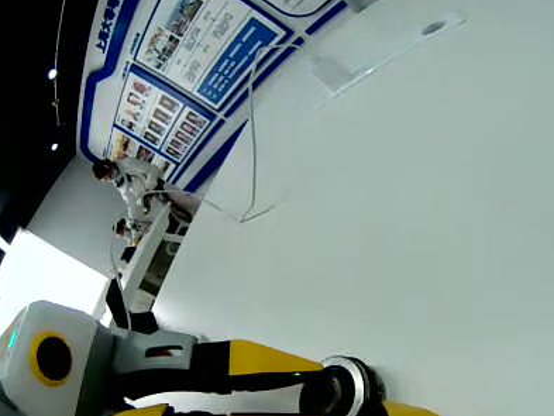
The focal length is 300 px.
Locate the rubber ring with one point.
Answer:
(361, 396)

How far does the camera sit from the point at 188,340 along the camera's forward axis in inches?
5.75

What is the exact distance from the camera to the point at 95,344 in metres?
0.128

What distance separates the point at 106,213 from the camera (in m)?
3.878

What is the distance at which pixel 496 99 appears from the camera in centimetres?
16.1

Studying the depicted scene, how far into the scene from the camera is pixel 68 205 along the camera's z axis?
11.924ft

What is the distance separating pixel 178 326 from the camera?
1.306 feet

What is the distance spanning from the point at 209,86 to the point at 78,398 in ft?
8.939

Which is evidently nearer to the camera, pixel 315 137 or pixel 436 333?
pixel 436 333

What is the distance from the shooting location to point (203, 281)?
1.370 feet

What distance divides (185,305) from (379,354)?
1.191ft

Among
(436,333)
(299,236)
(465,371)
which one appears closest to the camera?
(465,371)

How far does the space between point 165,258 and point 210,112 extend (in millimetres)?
1460

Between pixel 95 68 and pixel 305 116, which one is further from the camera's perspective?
pixel 95 68

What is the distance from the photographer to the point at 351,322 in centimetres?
16.0

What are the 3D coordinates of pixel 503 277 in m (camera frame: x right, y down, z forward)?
(0.101, 0.025, 0.102)

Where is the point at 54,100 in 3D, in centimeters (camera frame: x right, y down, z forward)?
(-264.0, -147.0, 273.4)

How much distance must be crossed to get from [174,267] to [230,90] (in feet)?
7.235
